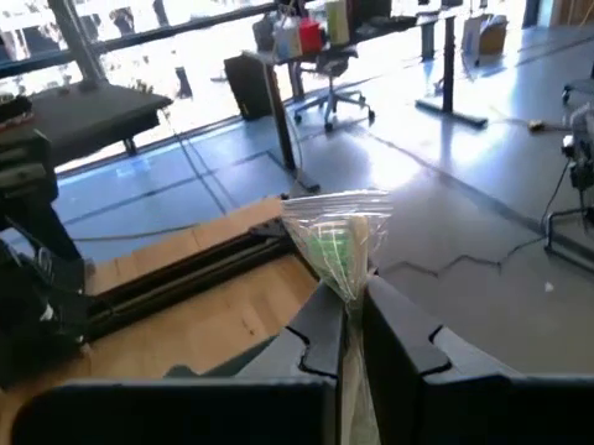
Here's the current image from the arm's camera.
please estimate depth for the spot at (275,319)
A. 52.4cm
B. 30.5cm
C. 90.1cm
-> A
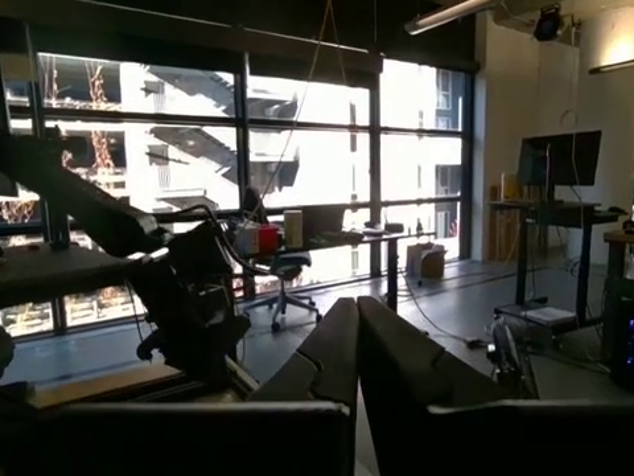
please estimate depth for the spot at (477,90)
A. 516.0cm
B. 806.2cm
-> A
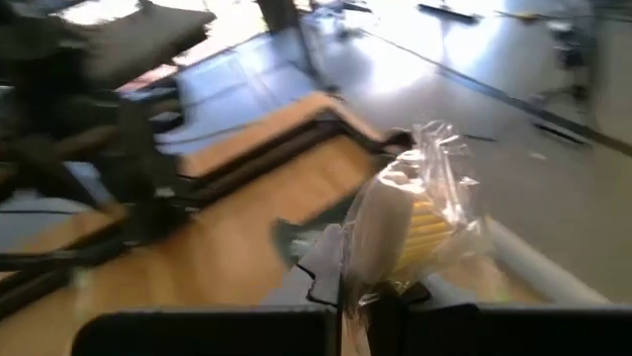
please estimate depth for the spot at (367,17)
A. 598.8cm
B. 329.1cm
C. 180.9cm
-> B
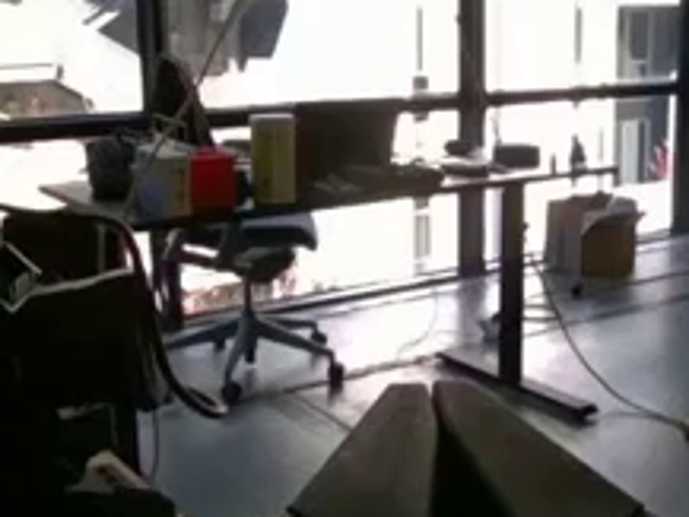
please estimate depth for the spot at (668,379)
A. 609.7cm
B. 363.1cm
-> B
